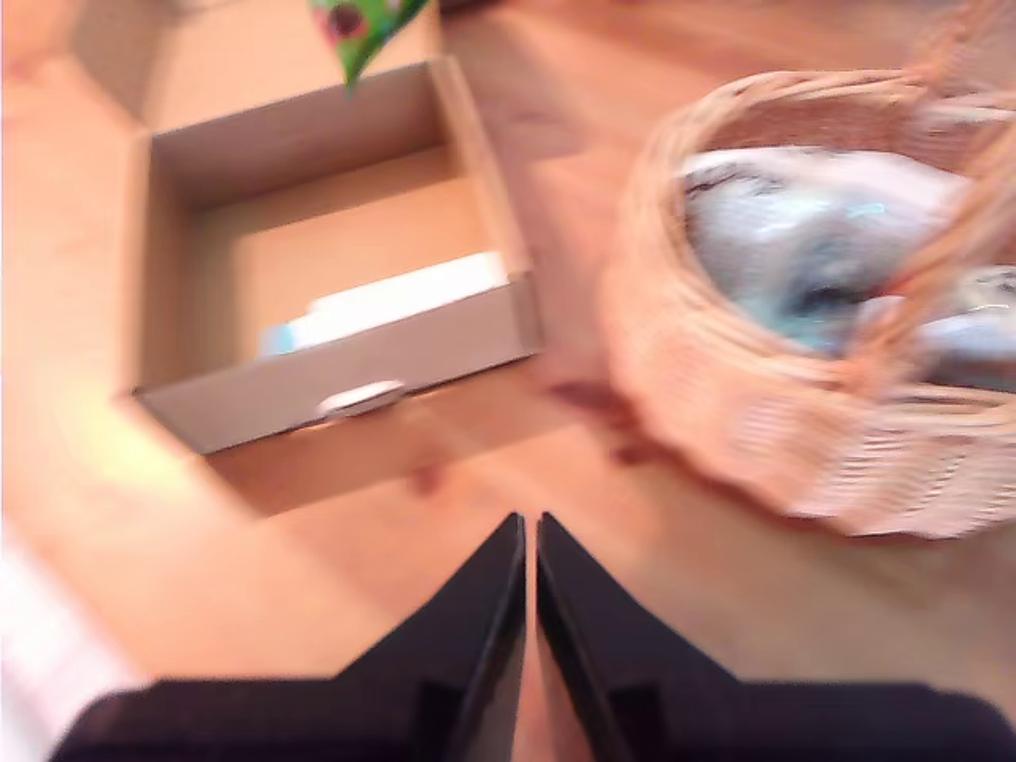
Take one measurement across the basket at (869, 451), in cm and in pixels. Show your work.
Actual span ~ 20.0 cm
Edge pixels: (808, 72), (808, 516)
Span in pixels = 516 - 72 = 444 px
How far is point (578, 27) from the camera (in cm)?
56.7
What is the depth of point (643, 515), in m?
0.349
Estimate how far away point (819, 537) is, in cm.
33.5
